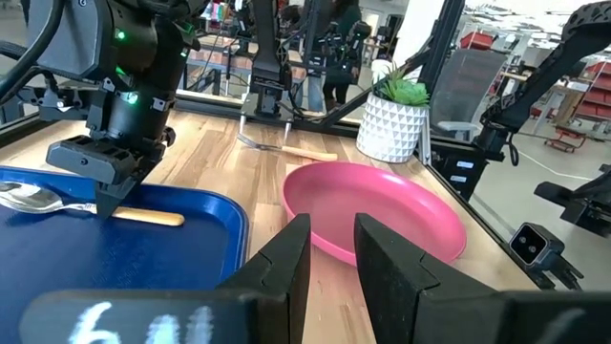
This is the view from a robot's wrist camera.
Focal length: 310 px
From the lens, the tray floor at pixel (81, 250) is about 30 cm away.
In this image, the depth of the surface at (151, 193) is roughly 38 cm.
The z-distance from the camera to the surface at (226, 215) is 37 cm.
